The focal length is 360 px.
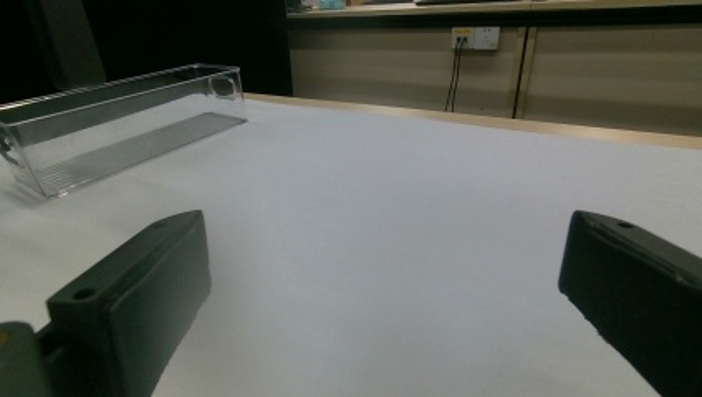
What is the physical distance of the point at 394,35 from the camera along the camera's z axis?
1505 mm

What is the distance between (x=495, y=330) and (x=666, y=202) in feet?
0.623

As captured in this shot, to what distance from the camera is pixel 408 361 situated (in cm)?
17.0

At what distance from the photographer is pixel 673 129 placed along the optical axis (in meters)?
1.260

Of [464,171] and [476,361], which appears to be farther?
[464,171]

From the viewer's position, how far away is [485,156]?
0.356 meters

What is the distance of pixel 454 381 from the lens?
160 mm

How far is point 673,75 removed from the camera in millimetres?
1191

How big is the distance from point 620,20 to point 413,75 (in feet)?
2.496

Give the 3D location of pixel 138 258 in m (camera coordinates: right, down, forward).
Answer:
(-0.039, 0.011, 0.067)

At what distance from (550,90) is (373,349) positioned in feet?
4.903

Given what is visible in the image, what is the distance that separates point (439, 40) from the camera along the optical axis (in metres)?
1.434

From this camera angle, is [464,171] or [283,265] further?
[464,171]

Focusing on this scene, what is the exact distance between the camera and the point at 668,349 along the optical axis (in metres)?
0.065

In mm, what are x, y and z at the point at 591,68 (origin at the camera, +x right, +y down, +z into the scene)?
(865, -464, 1280)

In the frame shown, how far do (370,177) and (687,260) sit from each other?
0.894 ft

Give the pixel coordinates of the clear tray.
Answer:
[106, 124]

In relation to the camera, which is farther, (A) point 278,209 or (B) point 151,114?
(B) point 151,114
